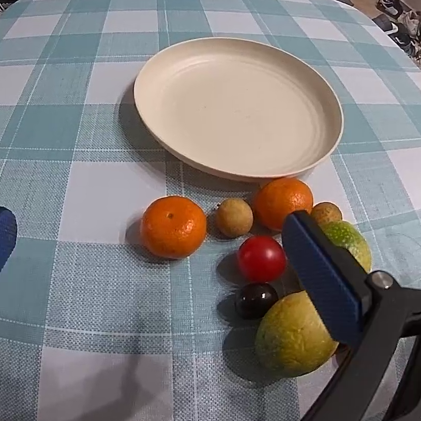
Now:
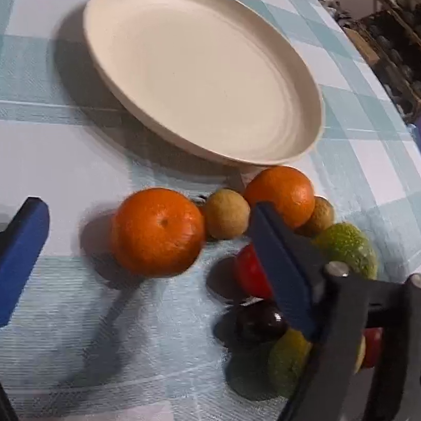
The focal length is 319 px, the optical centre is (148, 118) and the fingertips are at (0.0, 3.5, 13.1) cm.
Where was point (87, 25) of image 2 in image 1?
[136, 93]
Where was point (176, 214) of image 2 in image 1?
[180, 212]
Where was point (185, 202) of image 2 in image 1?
[188, 203]
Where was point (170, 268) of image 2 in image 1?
[176, 252]
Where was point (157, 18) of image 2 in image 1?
[195, 76]
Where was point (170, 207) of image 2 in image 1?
[177, 207]
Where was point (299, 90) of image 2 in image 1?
[326, 113]
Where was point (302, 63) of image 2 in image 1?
[328, 88]
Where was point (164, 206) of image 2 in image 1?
[173, 207]
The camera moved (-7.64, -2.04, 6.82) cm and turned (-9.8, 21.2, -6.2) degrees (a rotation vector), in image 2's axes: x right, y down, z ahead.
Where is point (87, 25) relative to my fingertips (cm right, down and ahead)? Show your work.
Same point in image 1: (136, 93)
Lens distortion: small
With the camera's turn undone = (136, 93) rotated by (9.8, -21.2, 6.2) degrees = (14, 23)
Shift in x = 14 - 87 = -73 px
Pixels from centre = 14 - 148 = -134 px
Depth = (focal length × move right - pixels from centre × move ahead) / shift = (319 × (-7.64) - (-134) × 6.82) / (-73) = (-2437.16 - (-913.88)) / (-73) = -1523.28 / (-73) = 20.9 cm
Right of the camera ≈ -4.2 cm
Down from the camera ≈ -6.4 cm
From the fingertips = (right, down, depth) - fingertips = (-4.2, -6.4, 20.9) - (0.0, 3.5, 13.1) = (-4.2, -9.9, 7.8) cm
Between the fingers? no
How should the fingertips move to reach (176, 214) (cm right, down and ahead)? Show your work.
Same point in image 1: (180, 212)
Lens distortion: small
With the camera's turn undone = (180, 212) rotated by (9.8, -21.2, 6.2) degrees = (53, 153)
Shift in x = 53 - 176 = -123 px
Pixels from centre = 53 - 148 = -95 px
Depth = (focal length × move right - pixels from centre × move ahead) / shift = (319 × (-7.64) - (-95) × 6.82) / (-123) = (-2437.16 - (-647.9)) / (-123) = -1789.26 / (-123) = 14.5 cm
Right of the camera ≈ 1.3 cm
Down from the camera ≈ 4.6 cm
From the fingertips = (right, down, depth) - fingertips = (1.3, 4.6, 14.5) - (0.0, 3.5, 13.1) = (1.3, 1.1, 1.4) cm
Between the fingers? maybe
